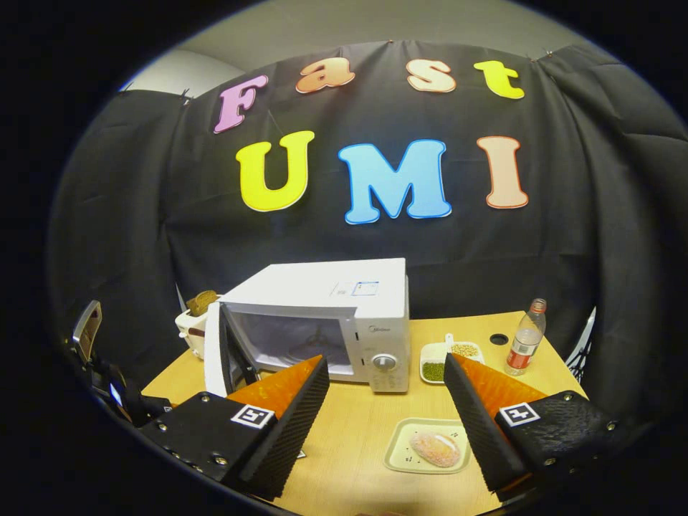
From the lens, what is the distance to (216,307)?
0.455 m

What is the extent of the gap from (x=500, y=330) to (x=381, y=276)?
428mm

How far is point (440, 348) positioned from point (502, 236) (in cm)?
48.2

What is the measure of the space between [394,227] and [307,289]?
1.289 ft

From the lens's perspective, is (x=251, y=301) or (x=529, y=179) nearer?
(x=251, y=301)

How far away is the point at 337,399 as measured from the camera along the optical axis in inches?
16.68

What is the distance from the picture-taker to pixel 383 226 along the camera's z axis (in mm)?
743

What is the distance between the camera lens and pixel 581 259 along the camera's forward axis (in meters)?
0.481

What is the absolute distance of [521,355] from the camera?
33.3 cm

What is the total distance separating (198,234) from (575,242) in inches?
58.36

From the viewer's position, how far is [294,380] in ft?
0.366

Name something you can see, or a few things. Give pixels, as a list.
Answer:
- food [435,448]

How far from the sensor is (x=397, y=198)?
0.707 meters

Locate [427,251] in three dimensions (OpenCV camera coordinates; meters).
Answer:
(0.278, -0.027, 0.729)

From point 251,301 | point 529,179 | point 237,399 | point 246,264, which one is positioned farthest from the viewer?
point 246,264

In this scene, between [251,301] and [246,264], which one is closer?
[251,301]

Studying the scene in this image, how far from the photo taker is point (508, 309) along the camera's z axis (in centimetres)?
69.3

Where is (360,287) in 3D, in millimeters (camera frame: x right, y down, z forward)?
(33, 71, 474)
